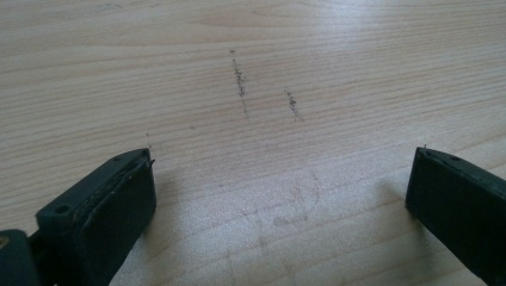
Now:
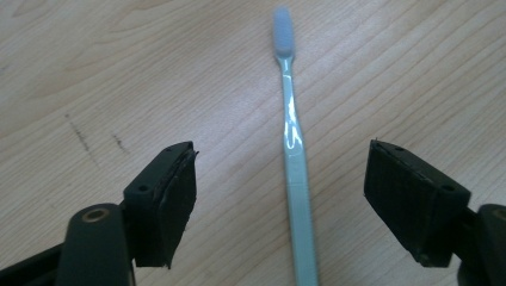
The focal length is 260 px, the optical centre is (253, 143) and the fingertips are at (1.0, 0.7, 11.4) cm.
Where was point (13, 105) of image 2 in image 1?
[171, 21]
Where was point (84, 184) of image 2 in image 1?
[215, 134]
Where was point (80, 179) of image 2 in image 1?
[213, 126]
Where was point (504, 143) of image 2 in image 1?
out of view
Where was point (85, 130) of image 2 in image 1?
[249, 73]
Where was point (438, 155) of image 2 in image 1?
out of view
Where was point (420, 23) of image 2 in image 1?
out of view
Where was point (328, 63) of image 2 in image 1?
out of view
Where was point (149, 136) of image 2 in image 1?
[342, 110]
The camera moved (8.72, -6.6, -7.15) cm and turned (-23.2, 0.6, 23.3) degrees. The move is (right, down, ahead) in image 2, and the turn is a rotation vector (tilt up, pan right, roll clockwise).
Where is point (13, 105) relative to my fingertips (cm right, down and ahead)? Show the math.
In image 1: (171, 21)
Lens distortion: small
With the camera's turn undone = (171, 21) rotated by (23.2, -0.6, -23.3) degrees = (62, -80)
Disparity in y = -80 - 105 = -185 px
Pixels from centre = -80 - 143 = -223 px
Depth = (focal length * move down - pixels from centre * move ahead) / disparity = (260 * (-6.6) - (-223) * (-7.15)) / (-185) = (-1716 - 1594.45) / (-185) = -3310.45 / (-185) = 17.9 cm
Right of the camera ~ -16.7 cm
Down from the camera ~ -2.6 cm
Offset = (right, down, depth) - fingertips = (-16.7, -2.6, 17.9) - (1.0, 0.7, 11.4) = (-17.7, -3.3, 6.5) cm
Would the fingertips close on that exact spot? no
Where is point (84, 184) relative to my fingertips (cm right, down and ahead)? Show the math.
In image 1: (215, 134)
Lens distortion: small
With the camera's turn undone = (215, 134) rotated by (23.2, -0.6, -23.3) degrees = (186, 43)
Disparity in y = 43 - 184 = -141 px
Pixels from centre = 43 - 143 = -100 px
Depth = (focal length * move down - pixels from centre * move ahead) / disparity = (260 * (-6.6) - (-100) * (-7.15)) / (-141) = (-1716 - 715) / (-141) = -2431 / (-141) = 17.2 cm
Right of the camera ~ -11.3 cm
Down from the camera ~ 2.8 cm
Offset = (right, down, depth) - fingertips = (-11.3, 2.8, 17.2) - (1.0, 0.7, 11.4) = (-12.3, 2.1, 5.8) cm
Would the fingertips close on that exact spot? no
